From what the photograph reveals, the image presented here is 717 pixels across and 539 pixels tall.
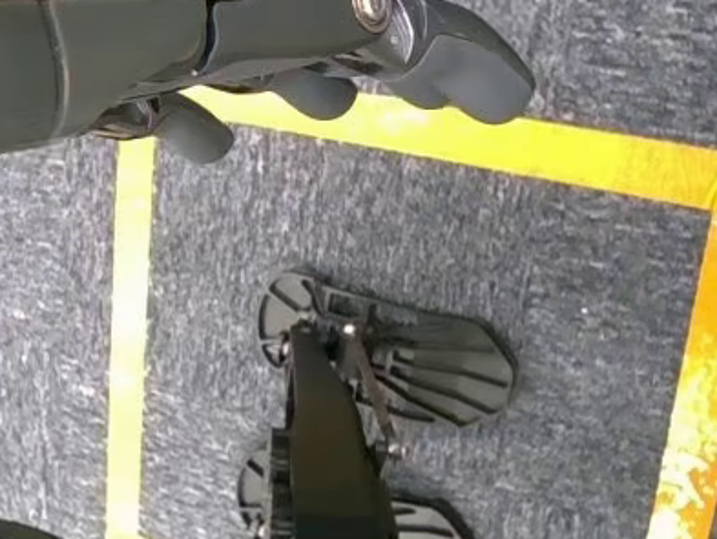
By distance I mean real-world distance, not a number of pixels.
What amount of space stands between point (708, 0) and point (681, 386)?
0.991ft

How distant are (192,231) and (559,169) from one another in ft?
1.253

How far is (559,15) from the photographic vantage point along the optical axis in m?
0.622

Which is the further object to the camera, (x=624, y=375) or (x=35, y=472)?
(x=35, y=472)

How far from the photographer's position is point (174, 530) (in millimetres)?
963

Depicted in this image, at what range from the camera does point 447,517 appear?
77.6 centimetres

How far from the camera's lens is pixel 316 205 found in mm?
749

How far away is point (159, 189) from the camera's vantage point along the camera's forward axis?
2.687 feet

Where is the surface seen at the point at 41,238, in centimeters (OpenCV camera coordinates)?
(-36.2, -3.5, 87.5)

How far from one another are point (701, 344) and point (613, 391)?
0.267ft

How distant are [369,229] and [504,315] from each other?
0.145m

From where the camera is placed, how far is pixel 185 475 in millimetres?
927

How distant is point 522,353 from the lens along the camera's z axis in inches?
27.84

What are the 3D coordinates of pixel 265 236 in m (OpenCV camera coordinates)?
(-0.094, -0.033, 0.784)

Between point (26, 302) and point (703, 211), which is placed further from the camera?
point (26, 302)

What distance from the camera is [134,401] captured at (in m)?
0.903

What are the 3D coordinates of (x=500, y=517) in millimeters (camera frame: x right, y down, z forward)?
(135, 237, 761)

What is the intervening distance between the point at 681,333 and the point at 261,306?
0.389 metres

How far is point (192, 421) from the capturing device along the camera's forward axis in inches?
35.39

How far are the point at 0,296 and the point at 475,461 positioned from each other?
590 mm

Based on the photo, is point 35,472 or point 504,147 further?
point 35,472
